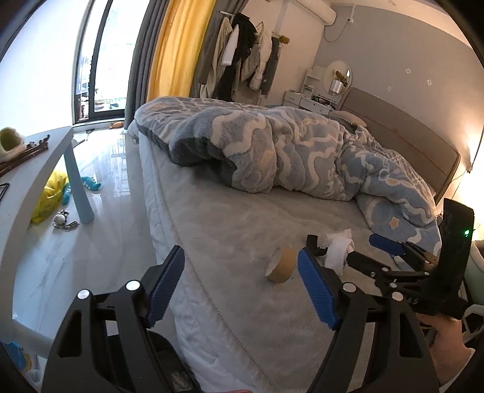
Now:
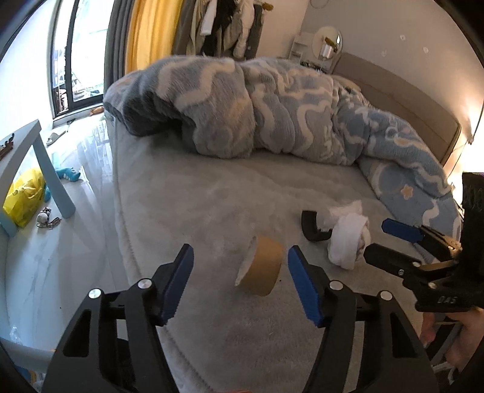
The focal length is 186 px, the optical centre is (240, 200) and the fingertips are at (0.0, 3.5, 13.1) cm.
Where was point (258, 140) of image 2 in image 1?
[277, 180]
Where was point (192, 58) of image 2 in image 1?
[236, 113]
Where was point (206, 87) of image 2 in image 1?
[247, 141]
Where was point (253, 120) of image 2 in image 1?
[276, 166]
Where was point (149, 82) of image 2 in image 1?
[205, 130]
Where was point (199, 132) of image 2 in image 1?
[238, 173]
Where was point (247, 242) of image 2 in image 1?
[271, 252]
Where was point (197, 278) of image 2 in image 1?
[238, 273]
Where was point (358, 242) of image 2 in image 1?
[344, 255]
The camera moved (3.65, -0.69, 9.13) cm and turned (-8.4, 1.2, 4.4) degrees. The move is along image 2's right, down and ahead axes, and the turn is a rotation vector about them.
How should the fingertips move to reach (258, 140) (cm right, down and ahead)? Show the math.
Same point in image 1: (277, 180)
Lens distortion: small
With the camera's turn undone = (277, 180) rotated by (8.4, -1.2, -4.4) degrees = (271, 149)
Shift in x = 271 − 258 = 13 px
Pixels from centre = 271 − 240 = 31 px
Depth = (focal length × move right − pixels from centre × move ahead) / shift = (186 × 3.65 − 31 × 9.13) / 13 = (678.9 − 283.03) / 13 = 395.87 / 13 = 30.5 cm
Right of the camera ≈ 3.1 cm
Down from the camera ≈ -10.2 cm
From the fingertips = (right, down, depth) − fingertips = (3.1, -10.2, 30.5) − (0.0, 3.5, 13.1) = (3.1, -13.7, 17.4) cm
Would closing now pinch that exact spot? no
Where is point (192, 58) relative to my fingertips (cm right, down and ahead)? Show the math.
Same point in image 1: (236, 113)
Lens distortion: too large to triangulate
Estimated depth ≈ 18.7 cm
Right of the camera ≈ -6.3 cm
Down from the camera ≈ -18.7 cm
From the fingertips = (right, down, depth) − fingertips = (-6.3, -18.7, 18.7) − (0.0, 3.5, 13.1) = (-6.3, -22.2, 5.6) cm
Would closing now pinch that exact spot? no
